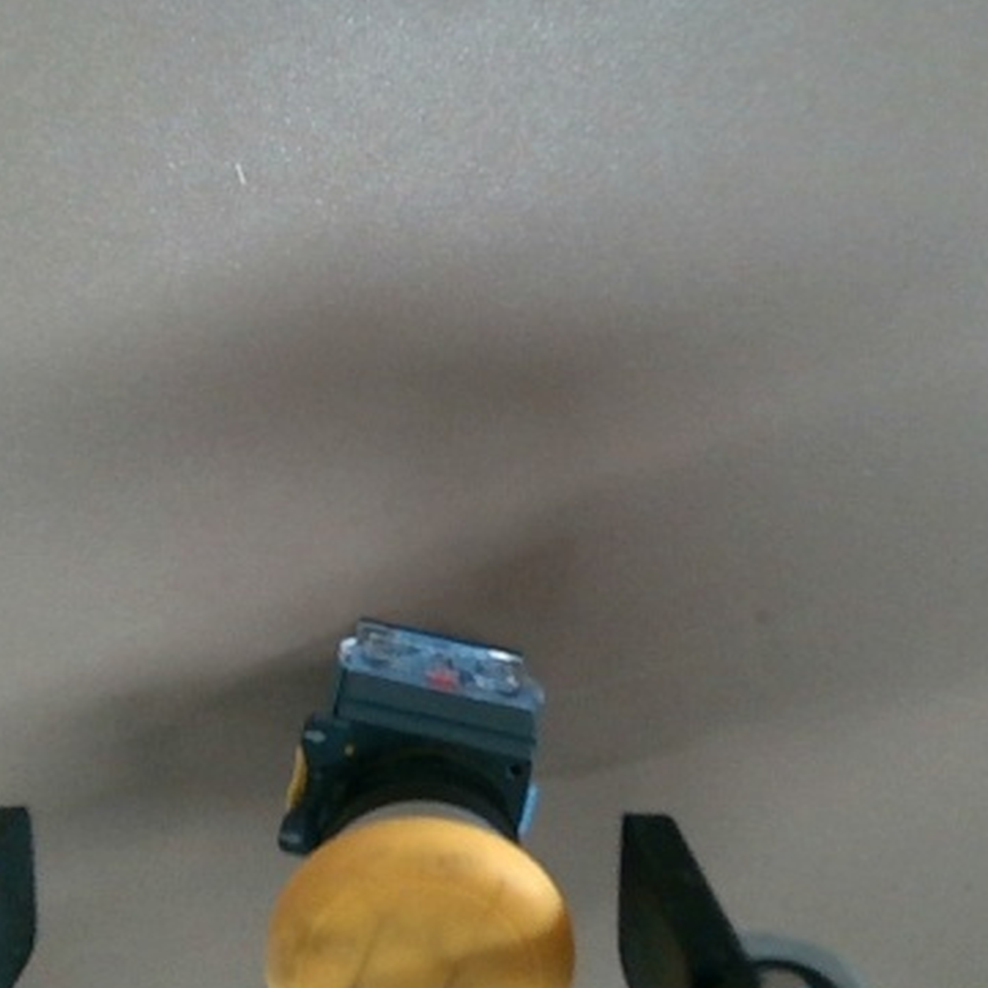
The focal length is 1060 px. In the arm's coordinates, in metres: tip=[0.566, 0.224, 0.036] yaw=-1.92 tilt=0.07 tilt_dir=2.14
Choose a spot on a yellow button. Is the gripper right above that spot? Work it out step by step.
Yellow button: pixel (420, 964)
Spot straight below the gripper: (336, 846)
Gap right in the image ~ 0.014 m
Gap up in the image ~ 0.005 m, after correcting for the viewing angle (in raw pixels, the point is below the landing spot)
Image right, in the arm's axes = (cos(yaw), sin(yaw)) = (cos(-1.92), sin(-1.92)) = (-0.342, -0.940)
Image up, in the arm's axes = (-sin(yaw), cos(yaw)) = (0.940, -0.342)
Move = gap right * image right + gap up * image up = 0.014 * (-0.342, -0.940) + 0.005 * (0.940, -0.342) = (0.000, -0.015) m
New position = tip + move = (0.566, 0.224) + (0.000, -0.015) = (0.566, 0.209) m
Length of the move = sqrt(0.000**2 + (-0.015)**2) = 0.015 m
Lined up (within 0.02 m)? 0.015 < 0.02, so yes
